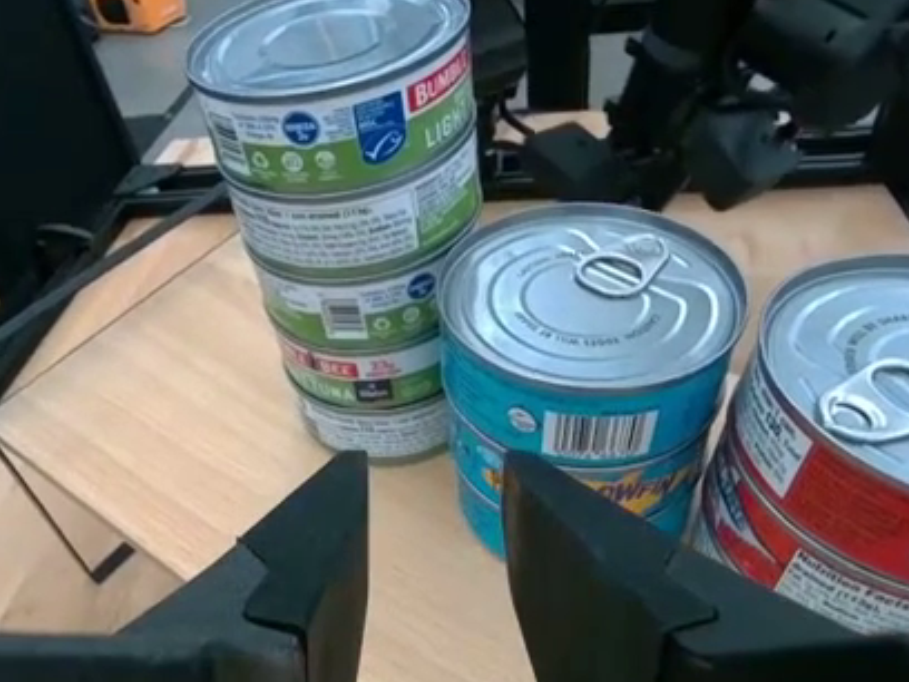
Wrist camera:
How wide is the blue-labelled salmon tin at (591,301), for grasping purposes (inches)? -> Somewhere near 3.0 in.
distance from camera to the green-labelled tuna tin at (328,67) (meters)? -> About 0.197 m from the camera.
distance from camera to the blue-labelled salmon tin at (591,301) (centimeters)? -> Around 20.8 cm.
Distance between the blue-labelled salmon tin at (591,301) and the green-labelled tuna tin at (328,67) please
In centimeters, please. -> I get 9.9 cm.
